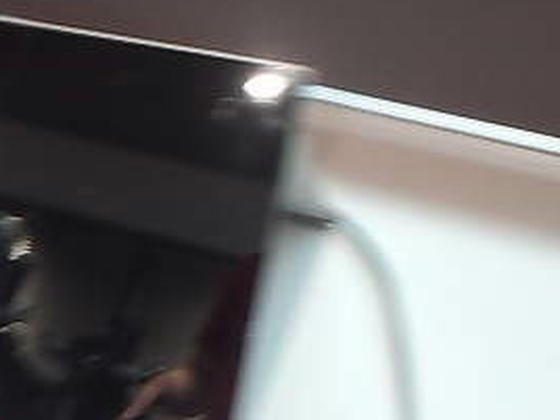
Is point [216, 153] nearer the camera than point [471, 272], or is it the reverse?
point [216, 153]
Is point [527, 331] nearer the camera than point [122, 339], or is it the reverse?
point [122, 339]
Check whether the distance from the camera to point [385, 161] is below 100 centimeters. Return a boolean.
true
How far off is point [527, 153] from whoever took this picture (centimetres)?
roughly 75.0 centimeters
